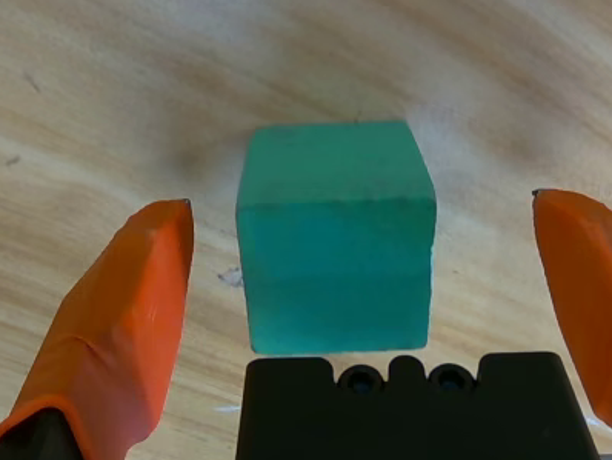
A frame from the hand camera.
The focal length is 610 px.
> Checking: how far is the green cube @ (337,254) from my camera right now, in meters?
The depth is 0.126 m.
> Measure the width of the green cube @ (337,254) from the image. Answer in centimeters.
roughly 4.0 cm
